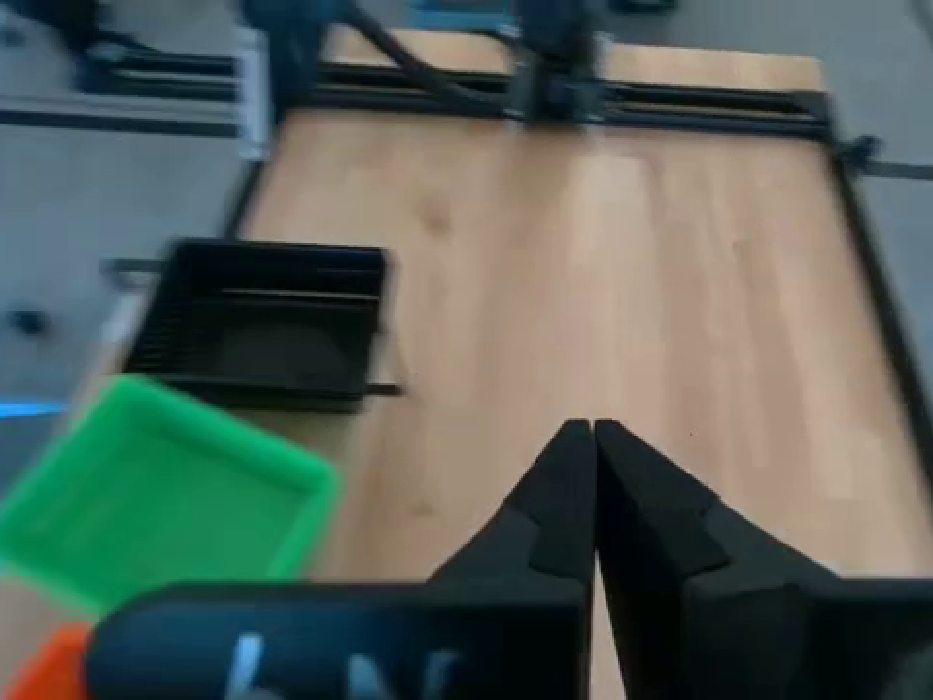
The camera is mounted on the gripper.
If the camera rolled a full turn around its lens axis, which side of the image would the orange basket @ (57, 673) be on, left or right?
left
A puck slides from the orange basket @ (57, 673) horizontally toward the left border of the image. Will it go over the image's central vertical line?
no
